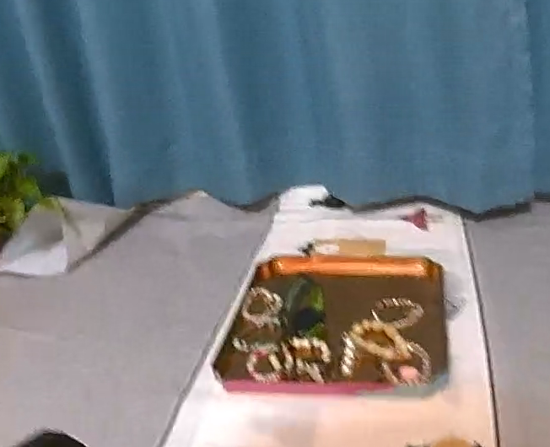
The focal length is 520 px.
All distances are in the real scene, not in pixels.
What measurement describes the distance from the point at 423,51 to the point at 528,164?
226mm

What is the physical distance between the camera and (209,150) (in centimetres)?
90.2

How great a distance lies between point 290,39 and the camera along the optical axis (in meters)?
0.800

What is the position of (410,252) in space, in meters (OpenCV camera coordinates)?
(0.192, 0.037, 0.720)

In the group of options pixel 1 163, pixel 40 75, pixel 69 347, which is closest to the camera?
pixel 69 347

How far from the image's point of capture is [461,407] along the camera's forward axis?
17.62 inches

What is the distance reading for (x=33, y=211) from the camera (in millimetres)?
824

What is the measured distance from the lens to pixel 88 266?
83.6 centimetres

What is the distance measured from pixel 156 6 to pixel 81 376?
0.610 m

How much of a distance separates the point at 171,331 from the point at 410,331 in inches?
11.49

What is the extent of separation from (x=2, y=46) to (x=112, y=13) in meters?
0.241

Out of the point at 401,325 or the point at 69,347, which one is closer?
the point at 401,325

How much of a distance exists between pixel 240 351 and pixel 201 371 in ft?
0.165

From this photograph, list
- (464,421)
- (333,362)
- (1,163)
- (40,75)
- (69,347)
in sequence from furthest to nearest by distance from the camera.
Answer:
(40,75), (1,163), (69,347), (333,362), (464,421)

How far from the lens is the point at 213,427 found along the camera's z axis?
473 mm

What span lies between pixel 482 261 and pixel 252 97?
43.7cm

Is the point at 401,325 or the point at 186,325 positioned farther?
the point at 186,325

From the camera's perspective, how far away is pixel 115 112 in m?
0.860

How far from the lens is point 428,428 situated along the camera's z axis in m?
0.431

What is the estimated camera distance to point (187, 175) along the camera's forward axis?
3.142 feet

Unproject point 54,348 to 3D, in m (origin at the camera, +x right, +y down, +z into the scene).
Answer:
(-0.296, 0.160, 0.638)

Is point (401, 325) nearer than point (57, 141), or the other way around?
point (401, 325)

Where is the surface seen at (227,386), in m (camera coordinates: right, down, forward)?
(-0.049, 0.168, 0.517)
